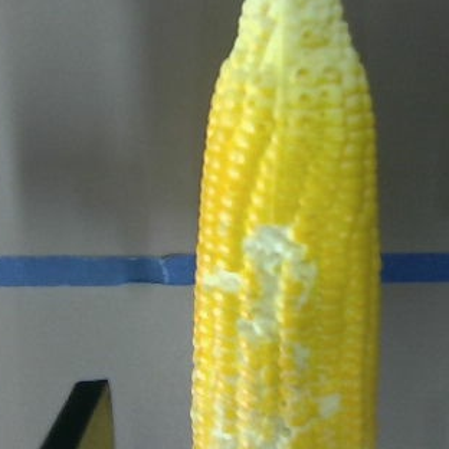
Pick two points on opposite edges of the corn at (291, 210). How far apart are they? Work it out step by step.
Physical span ~ 4.3 cm
Opposite edges: (199, 208), (377, 213)
Span in pixels = sqrt((377 - 199)**2 + (213 - 208)**2) = 178 px
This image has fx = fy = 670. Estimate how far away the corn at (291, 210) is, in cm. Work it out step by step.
Distance = focal length * physical span / span in pixels = 670 * 4.3 / 178 = 16.2 cm
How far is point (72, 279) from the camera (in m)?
0.205
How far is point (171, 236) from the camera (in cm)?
20.4
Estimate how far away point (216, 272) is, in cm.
15.6
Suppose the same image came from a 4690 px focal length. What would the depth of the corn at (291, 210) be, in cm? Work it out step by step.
Distance = focal length * physical span / span in pixels = 4690 * 4.3 / 178 = 113.3 cm
